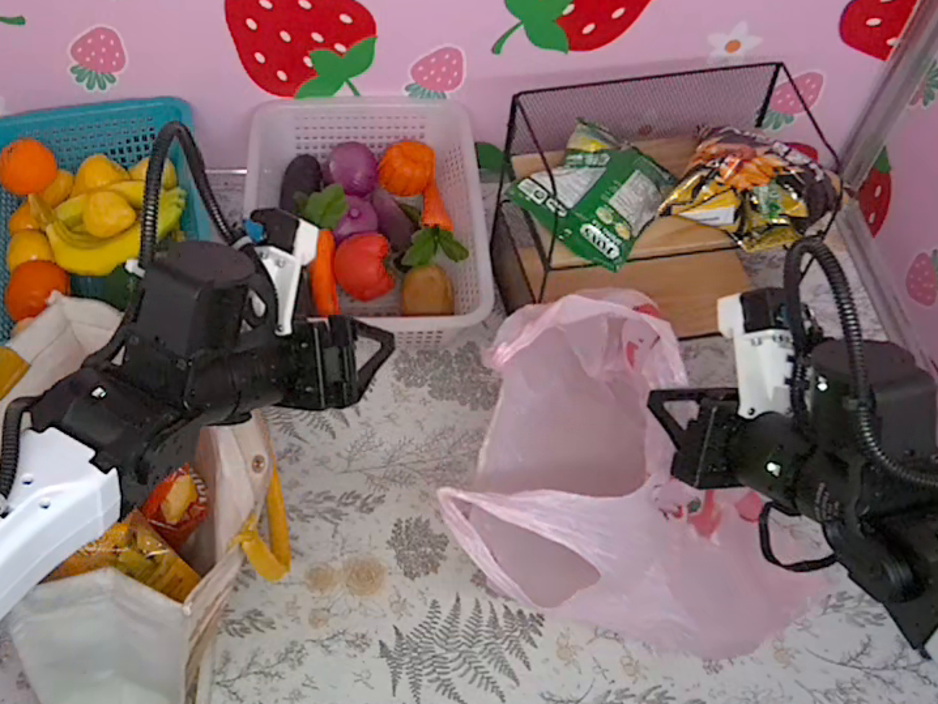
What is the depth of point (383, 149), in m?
1.207
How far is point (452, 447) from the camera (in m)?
0.998
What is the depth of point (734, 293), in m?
0.703
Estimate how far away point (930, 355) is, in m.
1.119
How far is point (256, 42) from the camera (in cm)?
113.4
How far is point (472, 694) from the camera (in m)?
0.842
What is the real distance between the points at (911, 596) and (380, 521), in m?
0.502
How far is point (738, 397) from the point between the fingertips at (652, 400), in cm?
10.4
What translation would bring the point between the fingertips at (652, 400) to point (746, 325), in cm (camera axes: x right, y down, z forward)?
4.0, -6.6, -8.7
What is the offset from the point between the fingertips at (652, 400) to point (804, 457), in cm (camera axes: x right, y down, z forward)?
5.3, 1.8, -14.7
